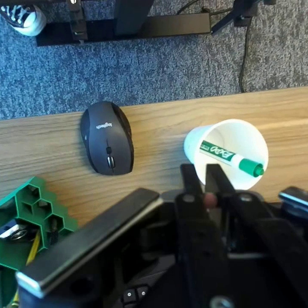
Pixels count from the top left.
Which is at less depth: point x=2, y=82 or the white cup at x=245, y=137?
white cup at x=245, y=137
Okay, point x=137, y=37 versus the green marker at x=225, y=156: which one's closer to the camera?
green marker at x=225, y=156
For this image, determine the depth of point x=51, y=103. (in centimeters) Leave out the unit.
113.8
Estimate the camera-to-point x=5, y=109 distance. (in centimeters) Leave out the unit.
112.4
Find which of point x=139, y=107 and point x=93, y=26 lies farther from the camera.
point x=93, y=26
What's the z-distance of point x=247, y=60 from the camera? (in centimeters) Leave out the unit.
121.3
